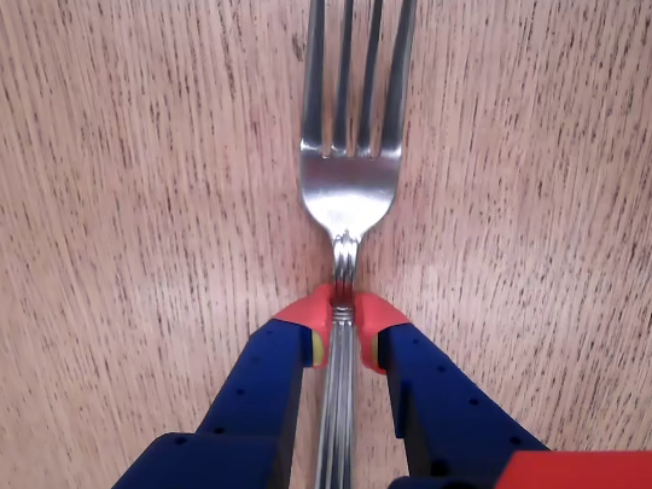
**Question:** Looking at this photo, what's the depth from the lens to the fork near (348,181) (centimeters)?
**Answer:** ~18.5 cm

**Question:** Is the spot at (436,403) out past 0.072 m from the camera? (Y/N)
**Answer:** Y

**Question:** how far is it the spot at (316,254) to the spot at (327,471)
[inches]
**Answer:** ~2.3 in

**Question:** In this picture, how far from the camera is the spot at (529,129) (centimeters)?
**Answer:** ~18.5 cm

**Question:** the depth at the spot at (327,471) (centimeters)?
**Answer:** ~20.9 cm

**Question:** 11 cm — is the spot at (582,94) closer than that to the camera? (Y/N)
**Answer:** N

